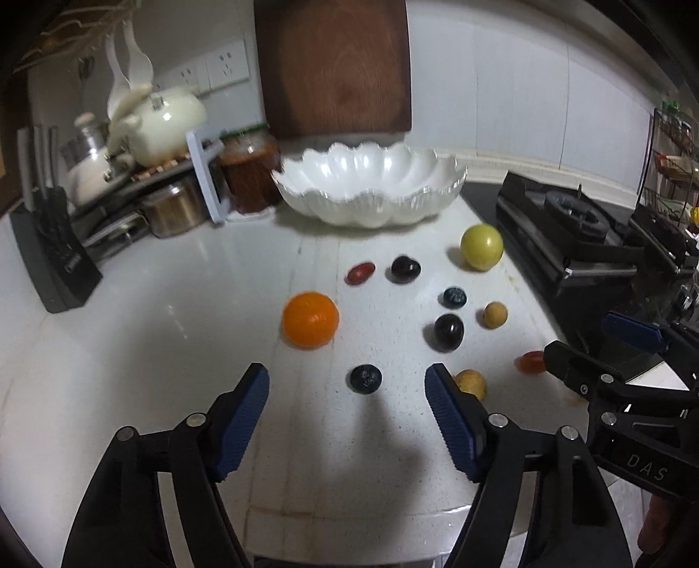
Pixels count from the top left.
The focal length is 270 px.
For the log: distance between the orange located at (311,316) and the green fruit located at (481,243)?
Close to 0.18 m.
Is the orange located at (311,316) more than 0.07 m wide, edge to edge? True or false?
False
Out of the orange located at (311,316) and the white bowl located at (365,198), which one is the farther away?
The white bowl is the farther one.
